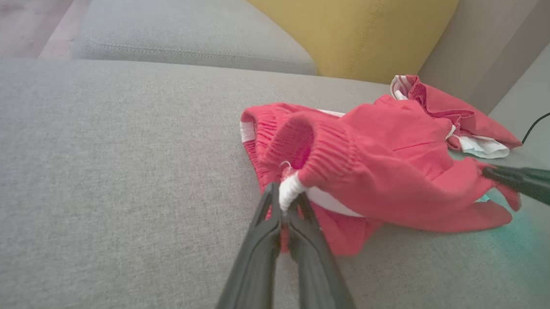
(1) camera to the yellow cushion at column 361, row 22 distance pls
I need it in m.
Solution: The distance from the camera to the yellow cushion at column 361, row 22 is 0.591m.
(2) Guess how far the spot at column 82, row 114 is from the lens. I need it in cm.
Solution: The camera is separated from the spot at column 82, row 114 by 21.2cm.
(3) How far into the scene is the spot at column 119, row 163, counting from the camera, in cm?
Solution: The z-distance from the camera to the spot at column 119, row 163 is 17.9cm.
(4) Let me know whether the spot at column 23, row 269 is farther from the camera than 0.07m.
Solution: yes
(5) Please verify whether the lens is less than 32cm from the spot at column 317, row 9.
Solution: no
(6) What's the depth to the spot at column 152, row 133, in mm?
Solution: From the viewpoint of this photo, the spot at column 152, row 133 is 210mm away.
